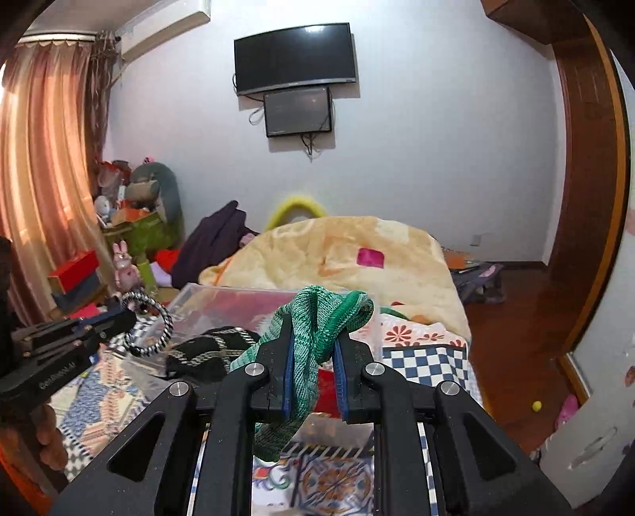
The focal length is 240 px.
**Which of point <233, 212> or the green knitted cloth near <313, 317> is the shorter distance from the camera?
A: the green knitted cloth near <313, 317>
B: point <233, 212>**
A

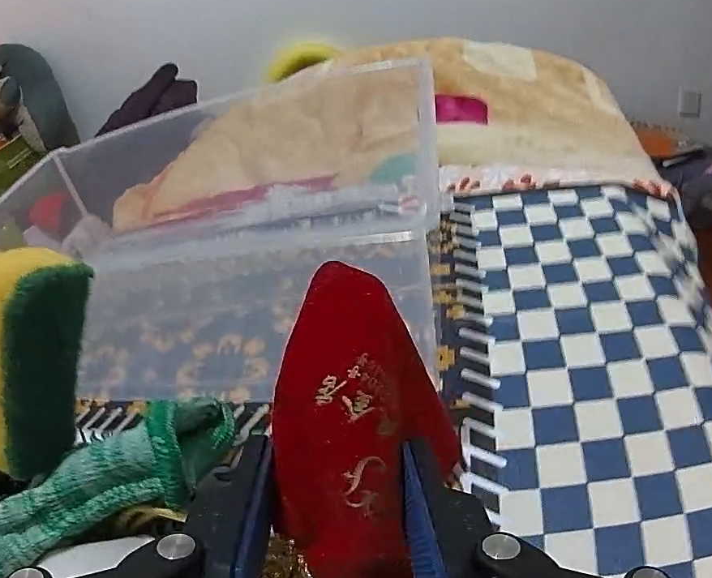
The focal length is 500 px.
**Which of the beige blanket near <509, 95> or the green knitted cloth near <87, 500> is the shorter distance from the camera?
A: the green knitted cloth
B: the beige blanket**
A

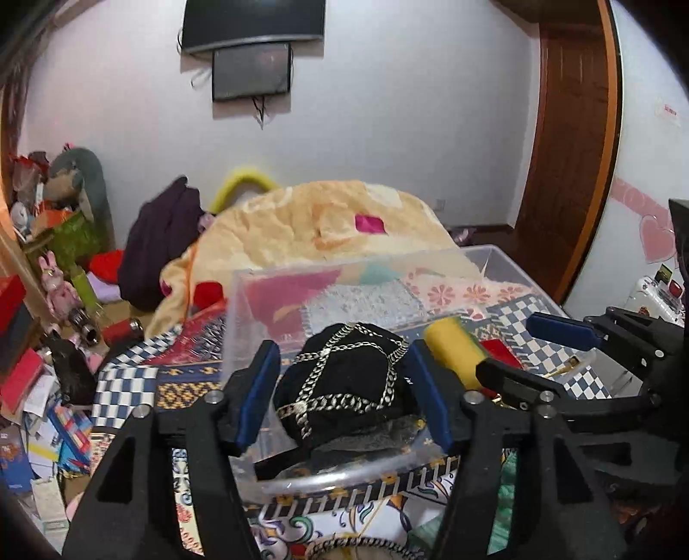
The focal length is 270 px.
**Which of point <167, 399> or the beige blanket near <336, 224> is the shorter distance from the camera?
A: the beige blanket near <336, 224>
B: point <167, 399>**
B

